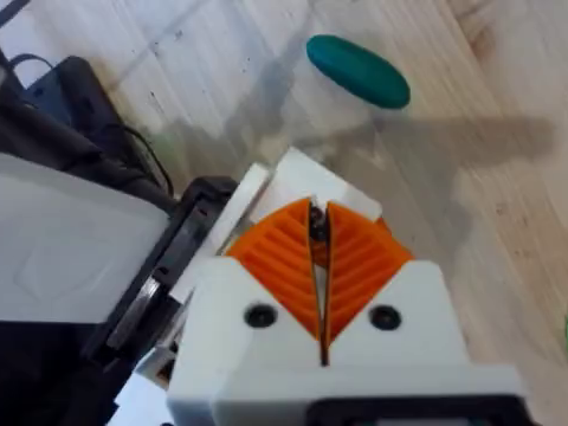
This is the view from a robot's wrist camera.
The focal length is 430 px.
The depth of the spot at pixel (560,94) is thirty-one centimetres.
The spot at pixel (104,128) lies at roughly thirty-nine centimetres from the camera.
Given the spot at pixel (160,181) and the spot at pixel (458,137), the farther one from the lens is the spot at pixel (160,181).
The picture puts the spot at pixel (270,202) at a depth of twenty centimetres.
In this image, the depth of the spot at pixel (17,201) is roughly fifteen centimetres.
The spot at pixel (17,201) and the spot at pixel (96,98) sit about twenty-seven centimetres from each other.
